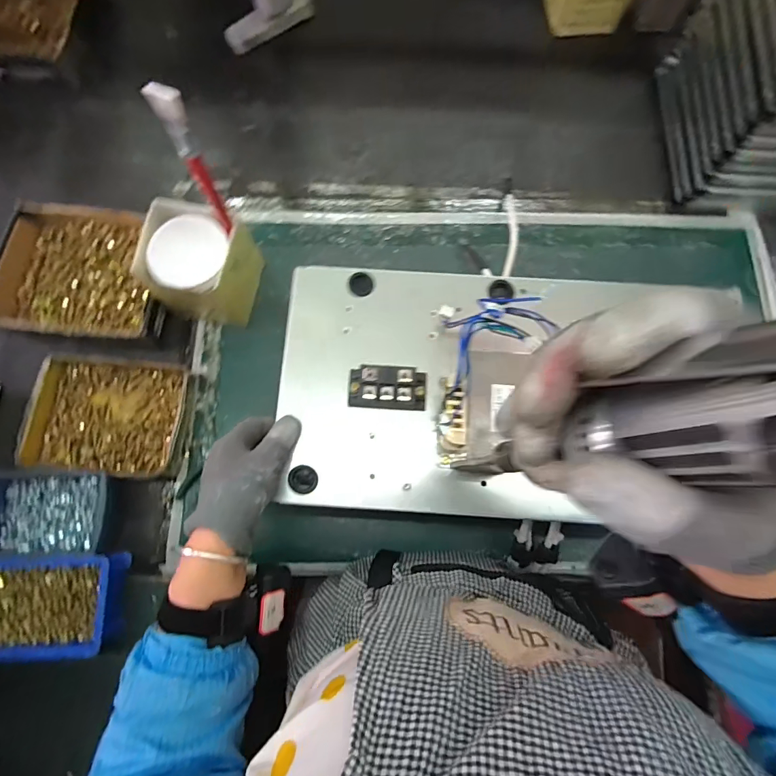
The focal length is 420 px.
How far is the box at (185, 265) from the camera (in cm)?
54.7
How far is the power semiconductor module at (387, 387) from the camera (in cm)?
42.5
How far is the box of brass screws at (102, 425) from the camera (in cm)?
53.0
